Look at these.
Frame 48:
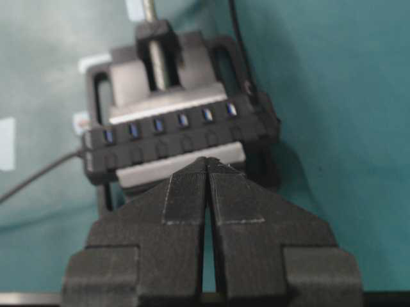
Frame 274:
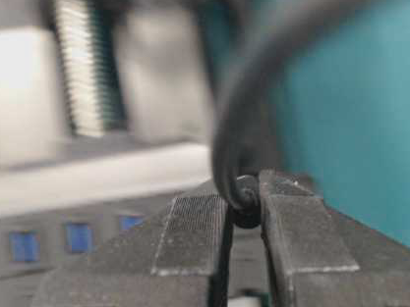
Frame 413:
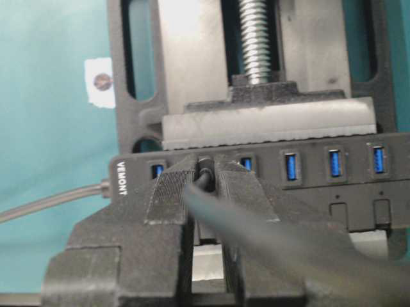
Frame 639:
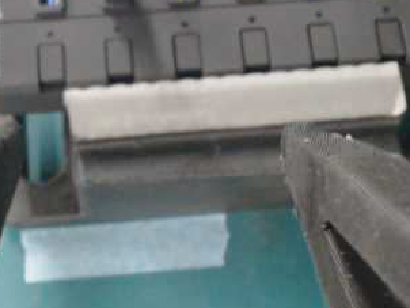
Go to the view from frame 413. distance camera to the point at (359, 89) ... 24.0 cm.
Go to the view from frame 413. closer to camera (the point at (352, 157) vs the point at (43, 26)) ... The point at (352, 157).
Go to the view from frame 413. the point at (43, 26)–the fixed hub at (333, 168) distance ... 18.7 cm.
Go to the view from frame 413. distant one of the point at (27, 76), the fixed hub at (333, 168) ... The point at (27, 76).
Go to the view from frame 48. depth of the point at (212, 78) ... 39.9 cm.
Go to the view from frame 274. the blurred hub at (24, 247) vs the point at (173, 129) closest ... The blurred hub at (24, 247).
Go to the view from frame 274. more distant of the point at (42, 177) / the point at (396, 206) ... The point at (396, 206).
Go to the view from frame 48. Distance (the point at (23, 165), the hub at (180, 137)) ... 17.1 cm.
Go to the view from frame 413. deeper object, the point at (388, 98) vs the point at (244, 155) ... The point at (388, 98).
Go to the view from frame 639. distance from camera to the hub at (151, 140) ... 26.1 cm.
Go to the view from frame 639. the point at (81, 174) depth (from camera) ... 26.5 cm.
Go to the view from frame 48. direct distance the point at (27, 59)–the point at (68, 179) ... 16.6 cm.
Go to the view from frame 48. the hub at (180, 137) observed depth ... 34.0 cm.
